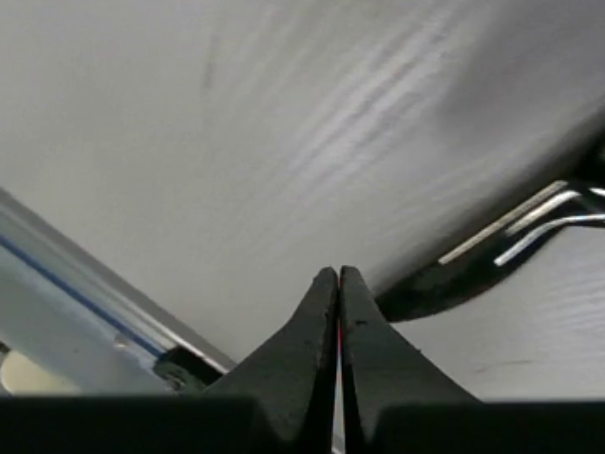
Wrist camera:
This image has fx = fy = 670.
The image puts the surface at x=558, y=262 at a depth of 14.9 centimetres.
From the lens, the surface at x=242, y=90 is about 16.2 centimetres away.
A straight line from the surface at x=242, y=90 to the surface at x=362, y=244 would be 5.7 centimetres long.
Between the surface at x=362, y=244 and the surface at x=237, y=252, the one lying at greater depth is the surface at x=237, y=252.
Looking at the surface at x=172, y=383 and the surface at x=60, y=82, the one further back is the surface at x=172, y=383.
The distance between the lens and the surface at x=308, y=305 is 12.1 centimetres.
